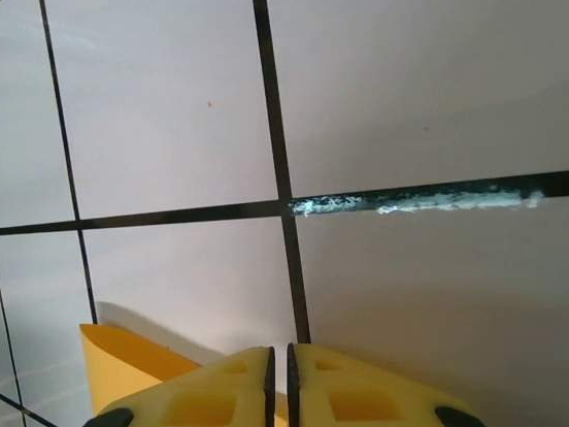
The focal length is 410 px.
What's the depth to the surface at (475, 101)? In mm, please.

Maybe 69 mm.

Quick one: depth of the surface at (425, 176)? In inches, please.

3.0 in.

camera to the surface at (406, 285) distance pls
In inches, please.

The camera is 3.2 in from the surface at (406, 285).

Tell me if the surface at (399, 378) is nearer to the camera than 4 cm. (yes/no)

No

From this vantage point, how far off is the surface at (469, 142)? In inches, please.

About 2.8 in from the camera.

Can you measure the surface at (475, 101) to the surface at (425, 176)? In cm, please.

Around 1.5 cm, point to point.

